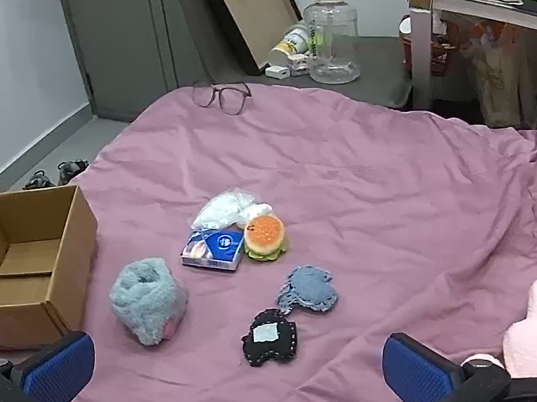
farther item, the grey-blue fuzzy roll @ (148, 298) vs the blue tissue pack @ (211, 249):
blue tissue pack
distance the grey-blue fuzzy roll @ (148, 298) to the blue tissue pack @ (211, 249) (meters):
0.12
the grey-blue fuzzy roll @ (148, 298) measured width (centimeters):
7
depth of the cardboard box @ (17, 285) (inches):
23
